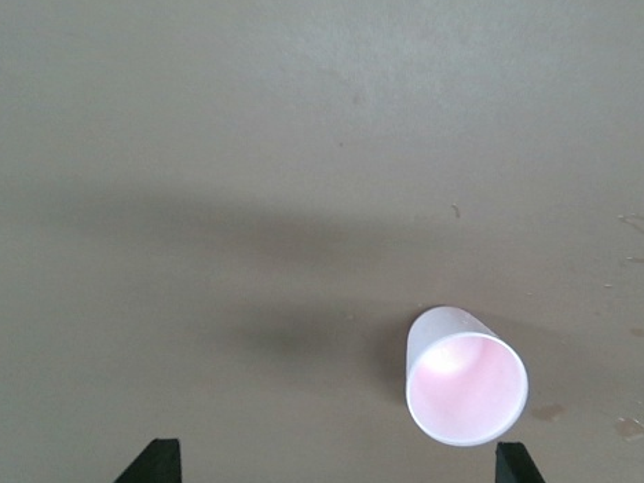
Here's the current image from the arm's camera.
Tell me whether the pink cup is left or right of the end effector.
right
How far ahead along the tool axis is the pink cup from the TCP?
0.228 m
